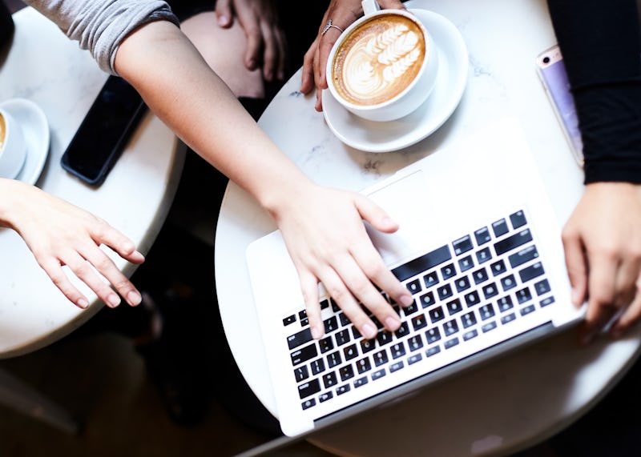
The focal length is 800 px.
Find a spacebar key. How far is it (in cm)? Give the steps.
Position in the image: (422, 263)
Opposite edges: (394, 275), (449, 251)
Size in pixels = √((449 - 394)² + (275 - 251)²) = 60 px
Physical size ≈ 5.9 cm
Distance from the camera = focal length · physical size / size in pixels = 800 · 5.9 / 60 = 78.7 cm
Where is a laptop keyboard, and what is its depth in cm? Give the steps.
Position in the image: (434, 315)
Opposite edges: (295, 378), (538, 253)
Size in pixels = √((538 - 295)² + (378 - 253)²) = 273 px
Physical size ≈ 26.6 cm
Distance from the camera = focal length · physical size / size in pixels = 800 · 26.6 / 273 = 77.9 cm
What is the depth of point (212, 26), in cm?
110.5
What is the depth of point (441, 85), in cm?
84.5
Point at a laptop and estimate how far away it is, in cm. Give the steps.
Position in the image: (446, 273)
Opposite edges: (276, 393), (547, 196)
Size in pixels = √((547 - 276)² + (393 - 196)²) = 335 px
Physical size ≈ 33.0 cm
Distance from the camera = focal length · physical size / size in pixels = 800 · 33.0 / 335 = 78.8 cm
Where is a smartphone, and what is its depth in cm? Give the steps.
Position in the image: (560, 98)
Opposite edges: (546, 50), (582, 165)
Size in pixels = √((582 - 546)² + (165 - 50)²) = 121 px
Physical size ≈ 12.4 cm
Distance from the camera = focal length · physical size / size in pixels = 800 · 12.4 / 121 = 82.0 cm
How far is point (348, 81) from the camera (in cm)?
85.1
